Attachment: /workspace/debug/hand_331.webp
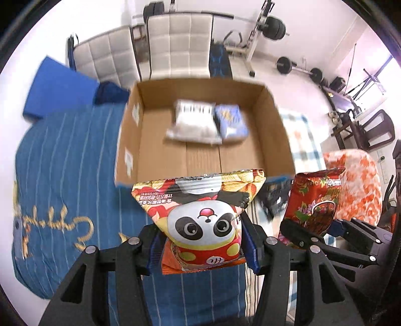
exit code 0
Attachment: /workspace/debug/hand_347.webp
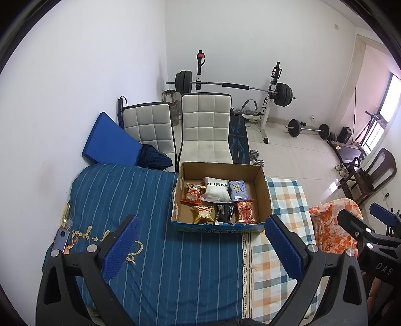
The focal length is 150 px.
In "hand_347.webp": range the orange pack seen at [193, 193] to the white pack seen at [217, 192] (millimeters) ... 92
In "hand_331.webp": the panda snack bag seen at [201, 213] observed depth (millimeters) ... 80
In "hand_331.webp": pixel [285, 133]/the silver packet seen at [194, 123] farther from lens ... silver packet seen at [194, 123]
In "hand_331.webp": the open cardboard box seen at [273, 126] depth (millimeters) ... 321
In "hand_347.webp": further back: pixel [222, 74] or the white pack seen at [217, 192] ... pixel [222, 74]
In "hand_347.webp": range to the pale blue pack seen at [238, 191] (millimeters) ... 602
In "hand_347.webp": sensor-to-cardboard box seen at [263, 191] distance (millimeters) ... 564
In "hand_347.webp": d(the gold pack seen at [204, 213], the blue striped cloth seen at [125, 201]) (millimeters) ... 343
